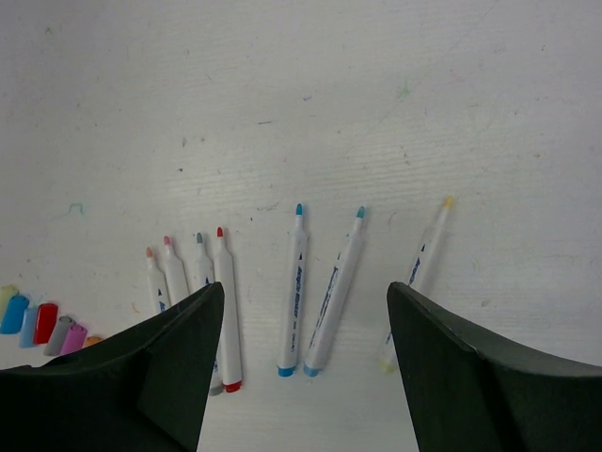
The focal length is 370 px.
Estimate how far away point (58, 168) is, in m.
0.30
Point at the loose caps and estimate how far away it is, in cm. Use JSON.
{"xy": [42, 326], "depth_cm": 29.1}
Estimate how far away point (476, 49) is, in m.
0.22
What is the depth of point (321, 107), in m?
0.24
